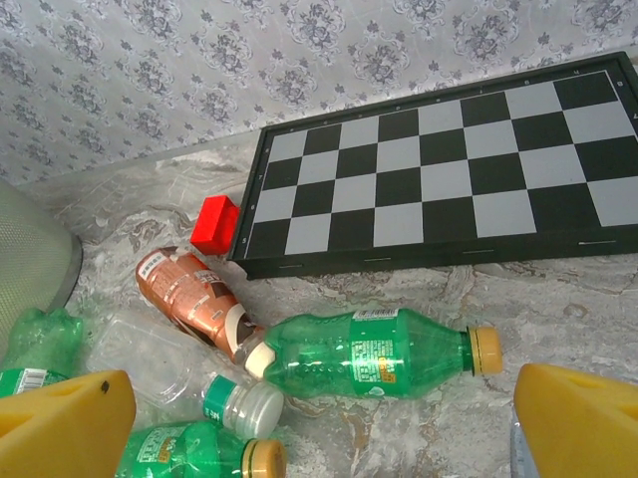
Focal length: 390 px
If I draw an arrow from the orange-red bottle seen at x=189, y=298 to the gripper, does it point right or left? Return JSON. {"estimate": "right"}
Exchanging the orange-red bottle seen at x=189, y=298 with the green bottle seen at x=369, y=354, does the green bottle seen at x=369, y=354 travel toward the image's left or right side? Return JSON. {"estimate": "left"}
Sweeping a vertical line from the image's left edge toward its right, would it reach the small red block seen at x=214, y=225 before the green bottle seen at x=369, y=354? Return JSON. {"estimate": "yes"}
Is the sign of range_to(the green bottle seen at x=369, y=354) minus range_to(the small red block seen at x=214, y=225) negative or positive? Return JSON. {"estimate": "negative"}
